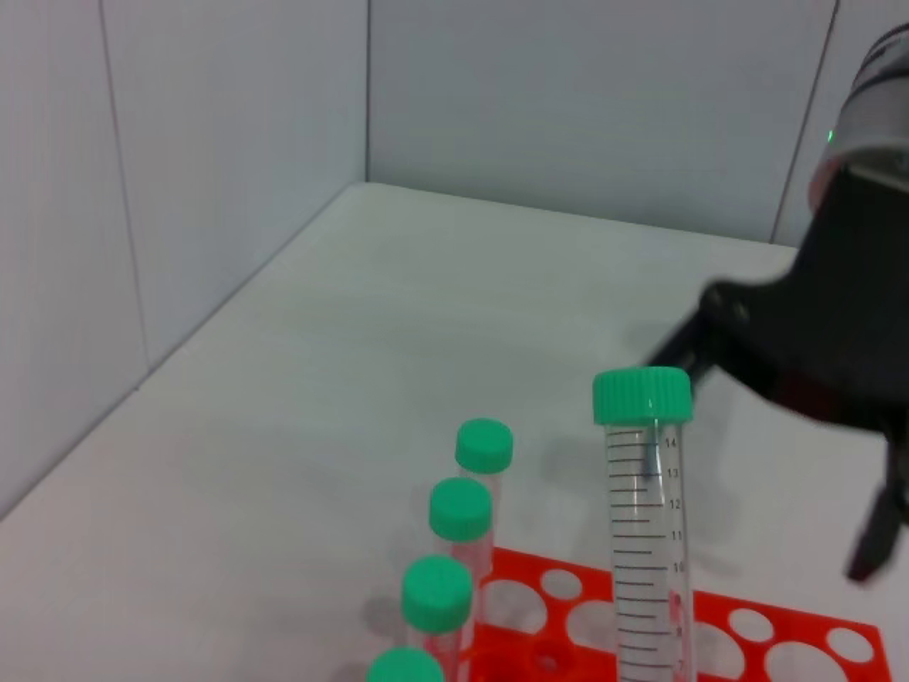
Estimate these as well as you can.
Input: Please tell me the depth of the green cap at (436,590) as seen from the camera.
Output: ~245 mm
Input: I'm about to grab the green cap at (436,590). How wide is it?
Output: ~19 mm
